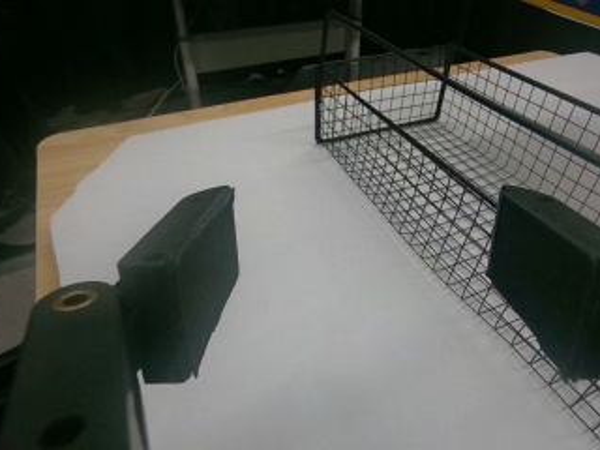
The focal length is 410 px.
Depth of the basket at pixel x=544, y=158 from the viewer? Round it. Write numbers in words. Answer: Thirty-seven centimetres
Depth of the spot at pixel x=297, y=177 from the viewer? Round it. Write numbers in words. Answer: Thirty-six centimetres
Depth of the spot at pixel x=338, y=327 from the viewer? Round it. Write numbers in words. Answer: Twenty-four centimetres
